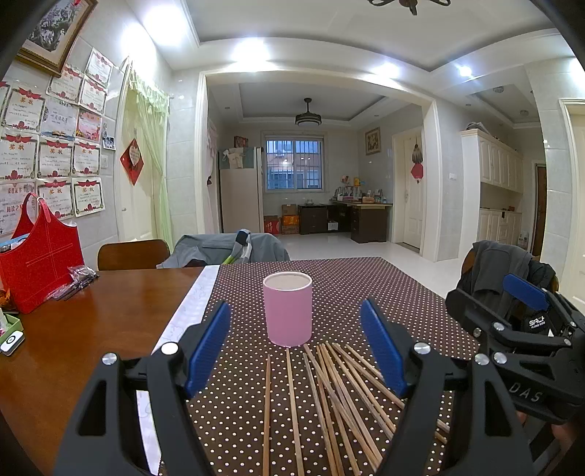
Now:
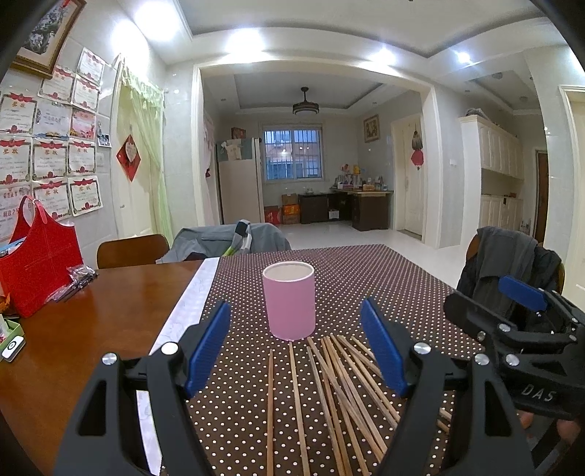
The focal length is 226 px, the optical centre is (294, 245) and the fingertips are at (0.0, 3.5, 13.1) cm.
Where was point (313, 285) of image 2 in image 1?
[310, 295]
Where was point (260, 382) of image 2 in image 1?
[257, 385]
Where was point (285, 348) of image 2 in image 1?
[282, 354]
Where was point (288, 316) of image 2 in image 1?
[286, 323]
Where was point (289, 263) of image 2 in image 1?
[288, 273]
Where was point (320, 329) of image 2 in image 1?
[316, 337]
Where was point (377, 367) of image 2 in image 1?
[369, 373]
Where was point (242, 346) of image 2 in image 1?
[241, 351]
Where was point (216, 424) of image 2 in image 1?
[215, 423]
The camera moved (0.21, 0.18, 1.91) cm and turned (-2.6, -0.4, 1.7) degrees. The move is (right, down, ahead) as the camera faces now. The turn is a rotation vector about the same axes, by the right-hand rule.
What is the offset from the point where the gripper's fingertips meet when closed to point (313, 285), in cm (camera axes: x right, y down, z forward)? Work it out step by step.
Match in image 1: (310, 295)
Lens distortion: small
Corrected for the turn = (310, 295) rotated by (2.6, 0.4, -1.7) degrees = (313, 284)
Parallax in y = 284 − 285 = -1 px, too small to triangulate
Depth by eye ≈ 33.8 cm
Right of the camera ≈ 2.8 cm
Down from the camera ≈ 6.2 cm
Offset = (right, down, depth) − fingertips = (2.8, 6.2, 33.8) − (0.0, 3.5, 13.1) = (2.8, 2.7, 20.7) cm
If I closed now, would that point be between the fingertips? no
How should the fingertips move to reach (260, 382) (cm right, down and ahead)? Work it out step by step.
Match in image 1: (257, 385)
Lens distortion: too large to triangulate
Depth by eye ≈ 25.2 cm
Right of the camera ≈ -4.5 cm
Down from the camera ≈ 18.0 cm
Offset = (right, down, depth) − fingertips = (-4.5, 18.0, 25.2) − (0.0, 3.5, 13.1) = (-4.5, 14.5, 12.1) cm
If I closed now, would that point be between the fingertips? no
